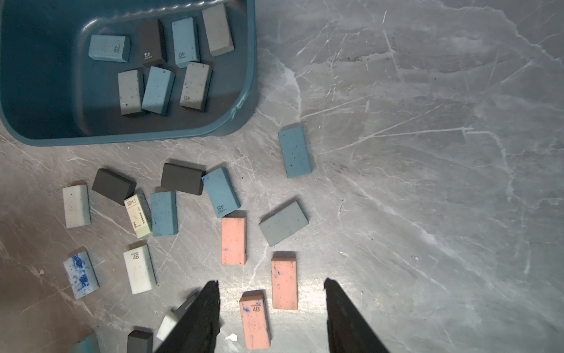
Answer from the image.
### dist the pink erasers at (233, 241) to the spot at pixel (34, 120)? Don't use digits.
twenty-three centimetres

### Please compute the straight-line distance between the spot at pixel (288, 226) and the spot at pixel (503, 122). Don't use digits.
twenty-two centimetres

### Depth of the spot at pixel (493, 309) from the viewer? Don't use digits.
twenty centimetres

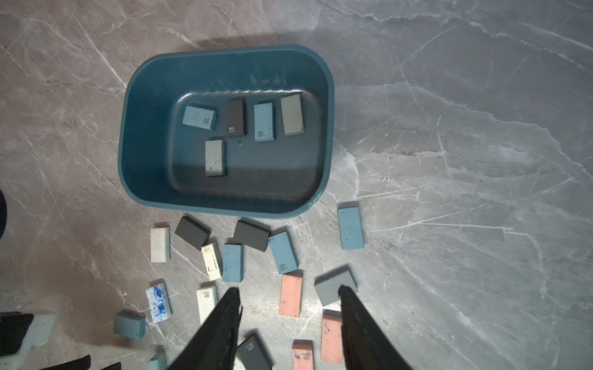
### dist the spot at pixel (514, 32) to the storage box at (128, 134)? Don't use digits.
forty-five centimetres

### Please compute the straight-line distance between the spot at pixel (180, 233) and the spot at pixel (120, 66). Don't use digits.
twenty-eight centimetres

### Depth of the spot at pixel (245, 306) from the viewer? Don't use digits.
twenty-seven centimetres

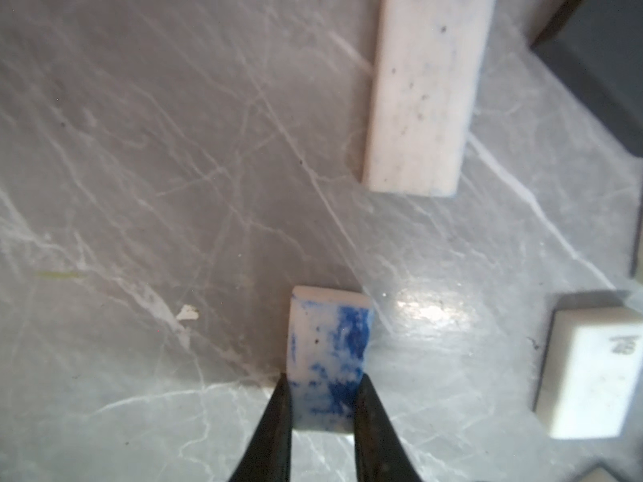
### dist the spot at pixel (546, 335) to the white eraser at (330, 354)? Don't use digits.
eight centimetres

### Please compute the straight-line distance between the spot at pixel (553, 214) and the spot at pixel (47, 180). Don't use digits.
fifteen centimetres

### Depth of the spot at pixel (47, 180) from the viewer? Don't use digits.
eight centimetres

